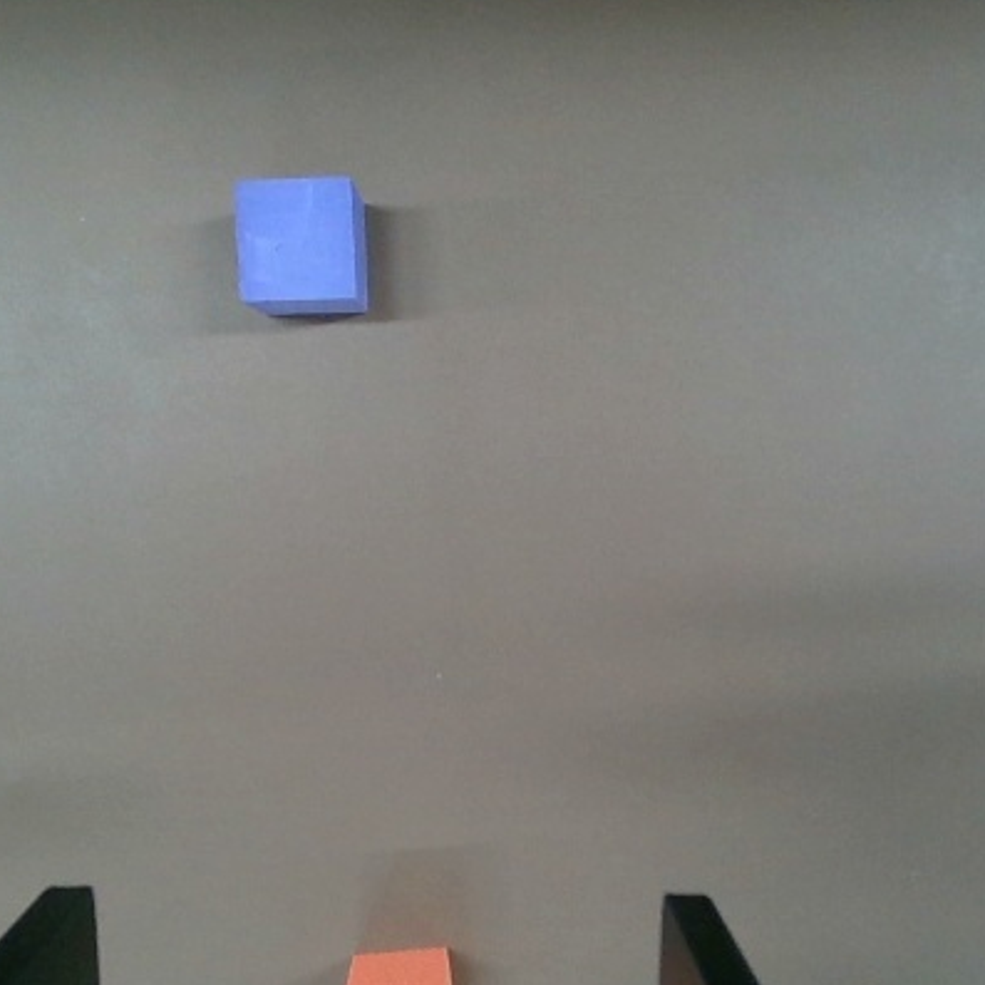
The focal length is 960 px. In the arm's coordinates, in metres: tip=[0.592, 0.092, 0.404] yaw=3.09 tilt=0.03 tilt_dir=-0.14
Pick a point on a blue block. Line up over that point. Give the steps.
Blue block: pixel (298, 224)
Where the gripper would land: (443, 584)
Error right in the image ~ -0.068 m
Error up in the image ~ 0.194 m
Image right, in the arm's axes = (cos(yaw), sin(yaw)) = (cos(3.09), sin(3.09)) = (-0.999, 0.052)
Image up, in the arm's axes = (-sin(yaw), cos(yaw)) = (-0.052, -0.999)
Move = error right * image right + error up * image up = -0.068 * (-0.999, 0.052) + 0.194 * (-0.052, -0.999) = (0.058, -0.197) m
Goal = tip + move = (0.592, 0.092) + (0.058, -0.197) = (0.650, -0.105) m
Length of the move = sqrt(0.058**2 + (-0.197)**2) = 0.205 m
Lined up before the move (within 0.02 m)? 0.205 >= 0.02, so no
